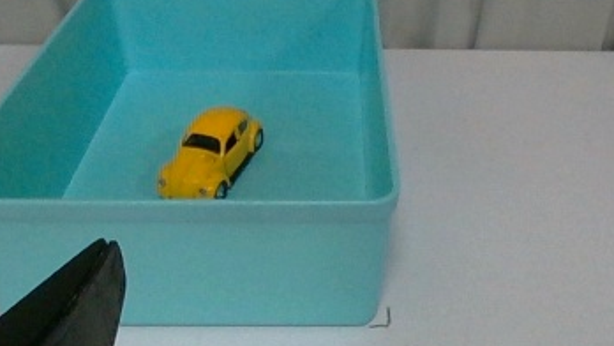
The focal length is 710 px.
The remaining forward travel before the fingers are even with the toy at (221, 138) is 0.328 m.
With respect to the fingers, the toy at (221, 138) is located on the left.
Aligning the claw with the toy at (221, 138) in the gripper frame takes 0.085 m to the left and 0.198 m down.
